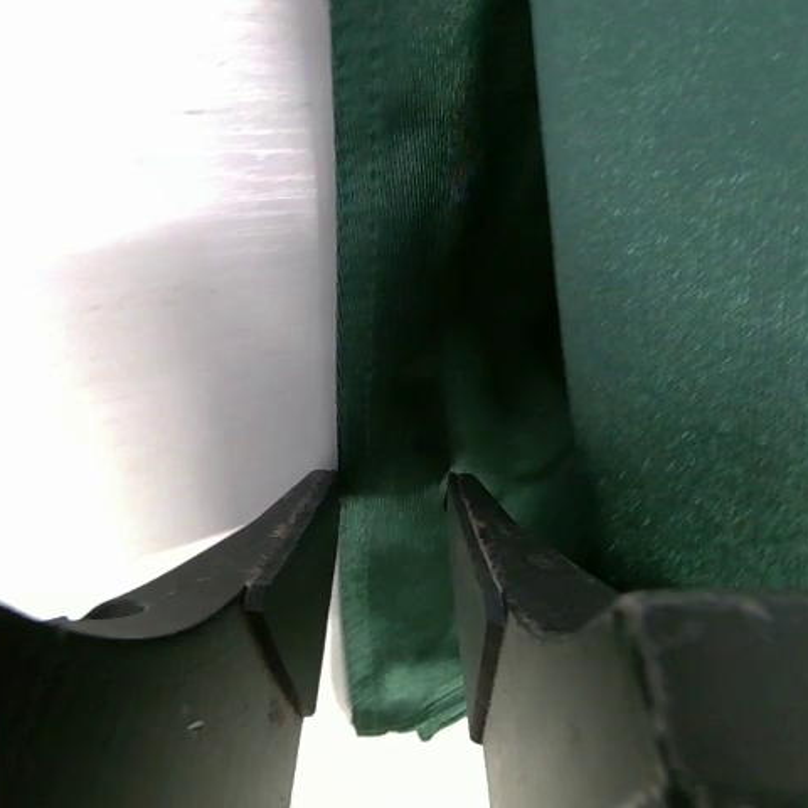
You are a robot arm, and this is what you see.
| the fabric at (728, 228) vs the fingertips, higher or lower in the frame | Higher. |
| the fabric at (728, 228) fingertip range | 8.5 centimeters. |
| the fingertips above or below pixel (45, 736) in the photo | Above. |
